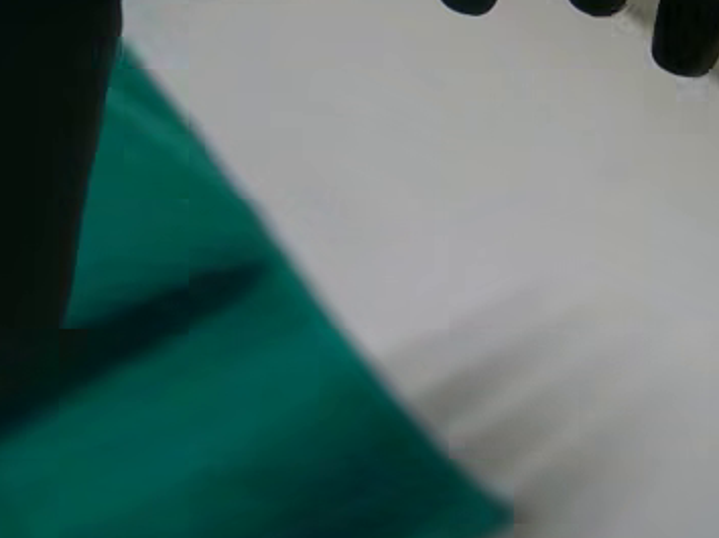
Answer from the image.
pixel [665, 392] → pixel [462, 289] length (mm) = 100
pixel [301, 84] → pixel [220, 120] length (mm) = 61
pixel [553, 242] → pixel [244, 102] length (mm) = 166
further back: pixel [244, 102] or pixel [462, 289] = pixel [244, 102]
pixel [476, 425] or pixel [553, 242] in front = pixel [476, 425]
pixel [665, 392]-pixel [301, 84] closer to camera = pixel [665, 392]
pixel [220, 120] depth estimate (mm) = 383
